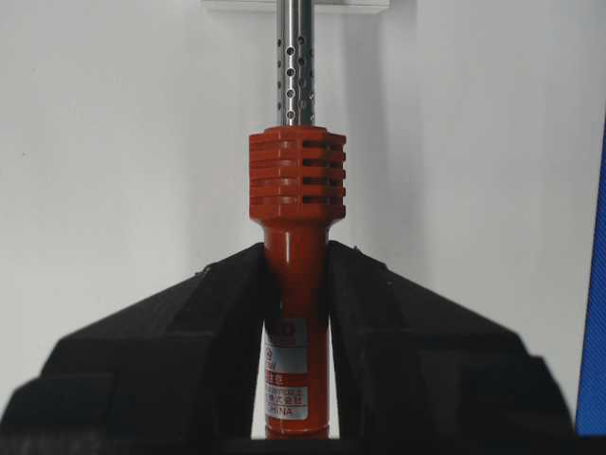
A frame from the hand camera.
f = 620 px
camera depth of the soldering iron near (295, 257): 15.0 centimetres
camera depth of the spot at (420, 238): 21.3 centimetres
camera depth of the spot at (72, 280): 20.1 centimetres
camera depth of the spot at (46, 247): 19.7 centimetres
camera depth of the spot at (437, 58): 20.1 centimetres
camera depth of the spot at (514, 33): 20.3 centimetres
